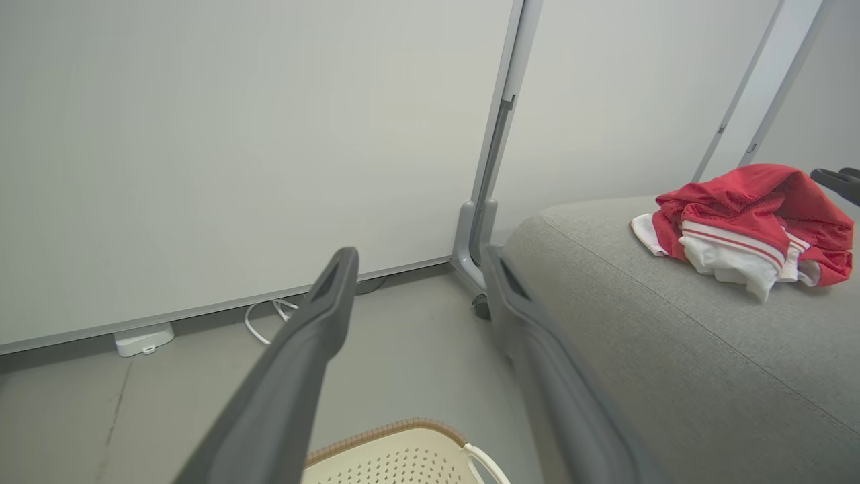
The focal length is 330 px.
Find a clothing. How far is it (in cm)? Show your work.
Pixel: (746, 222)
Opposite edges: (729, 172), (760, 301)
Apparent size = √((760 − 729)² + (301 − 172)²) = 133 px
Physical size ≈ 16.6 cm
Depth = focal length × physical size / apparent size = 330 × 16.6 / 133 = 41.2 cm
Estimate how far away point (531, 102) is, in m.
0.775
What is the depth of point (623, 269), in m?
0.450
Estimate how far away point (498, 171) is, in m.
0.840
